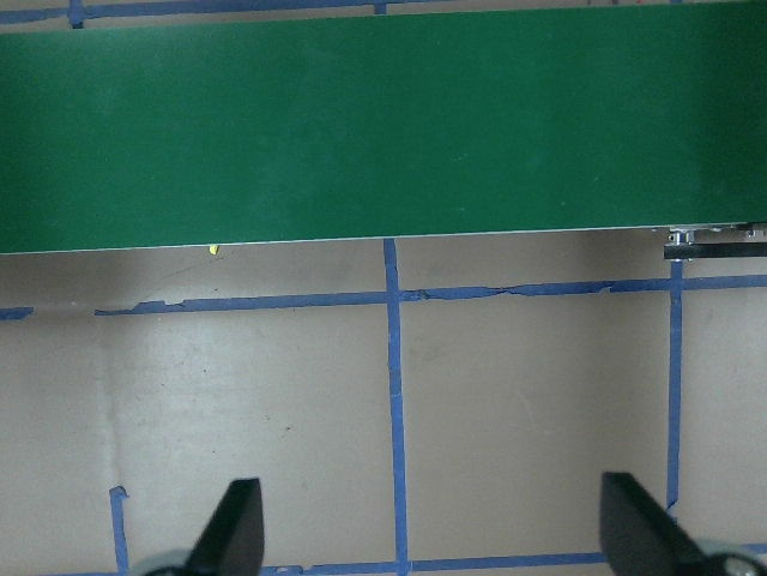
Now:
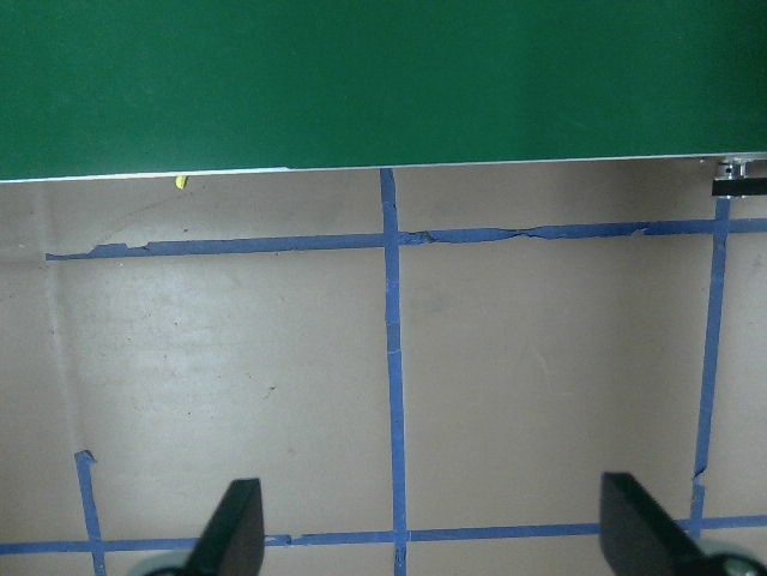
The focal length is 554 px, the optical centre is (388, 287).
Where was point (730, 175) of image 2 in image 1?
[678, 242]
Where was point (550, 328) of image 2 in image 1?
[532, 373]
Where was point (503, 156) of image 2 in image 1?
[485, 229]
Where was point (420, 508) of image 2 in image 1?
[420, 539]
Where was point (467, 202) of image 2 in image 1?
[458, 264]
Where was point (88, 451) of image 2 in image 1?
[121, 487]
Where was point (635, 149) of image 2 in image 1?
[593, 223]
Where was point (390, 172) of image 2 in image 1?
[392, 240]
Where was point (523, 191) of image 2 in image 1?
[505, 255]
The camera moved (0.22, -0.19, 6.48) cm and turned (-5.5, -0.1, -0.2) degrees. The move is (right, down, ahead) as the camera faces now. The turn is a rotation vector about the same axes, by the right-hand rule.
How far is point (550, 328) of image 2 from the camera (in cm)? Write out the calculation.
Match in image 1: (532, 373)
Lens distortion: small
Without the rotation = (532, 373) rotated by (5.5, 0.1, 0.2) degrees = (531, 320)
Parallax in x = 531 - 550 = -19 px
Pixels from centre = 531 - 388 = 143 px
Depth = (focal length * move right - pixels from centre * move ahead) / parallax = (554 * 0.22 - 143 * 6.48) / (-19) = (121.88 - 926.64) / (-19) = -804.76 / (-19) = 42.4 cm
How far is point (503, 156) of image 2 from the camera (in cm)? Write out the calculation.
Match in image 1: (485, 229)
Lens distortion: small
Without the rotation = (485, 229) rotated by (5.5, 0.1, 0.2) degrees = (488, 175)
Parallax in y = 175 - 156 = 19 px
Pixels from centre = 175 - 287 = -112 px
Depth = (focal length * move down - pixels from centre * move ahead) / parallax = (554 * (-0.19) - (-112) * 6.48) / 19 = (-105.26 - (-725.76)) / 19 = 620.5 / 19 = 32.7 cm
